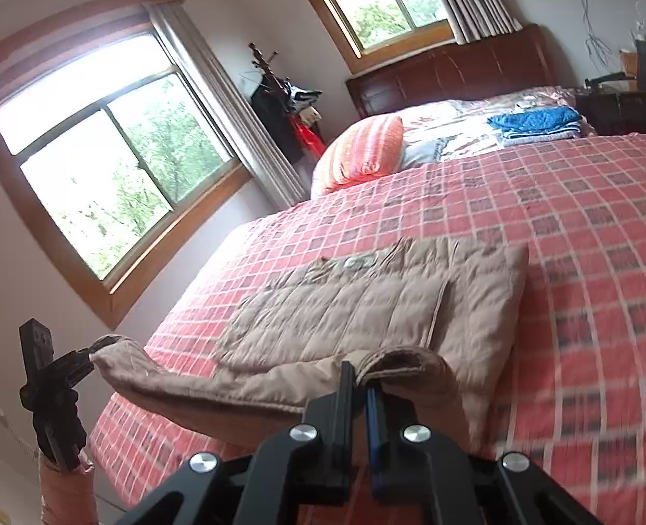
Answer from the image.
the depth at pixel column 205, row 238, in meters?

Approximately 1.961 m.

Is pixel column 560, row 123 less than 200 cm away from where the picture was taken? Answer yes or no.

Yes

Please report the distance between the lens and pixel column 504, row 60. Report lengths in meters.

1.837 m.

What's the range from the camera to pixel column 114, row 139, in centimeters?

162.6 cm.

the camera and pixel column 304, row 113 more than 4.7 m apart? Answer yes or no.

No

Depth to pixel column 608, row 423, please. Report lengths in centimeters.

Estimated at 18.5 cm.

